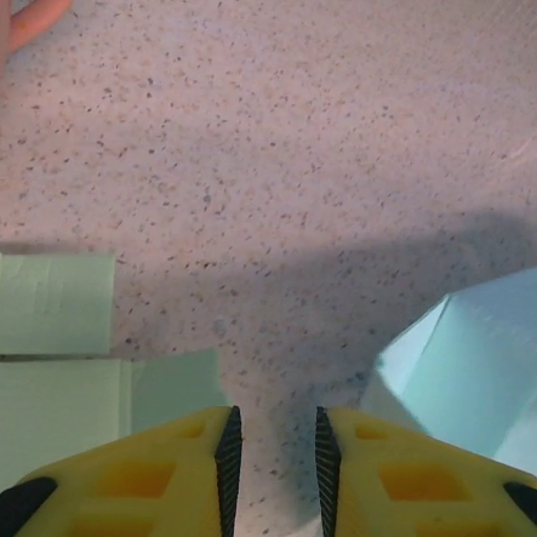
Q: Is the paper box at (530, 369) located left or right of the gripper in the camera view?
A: right
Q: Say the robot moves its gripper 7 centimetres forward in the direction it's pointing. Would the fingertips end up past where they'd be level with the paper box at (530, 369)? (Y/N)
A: Y
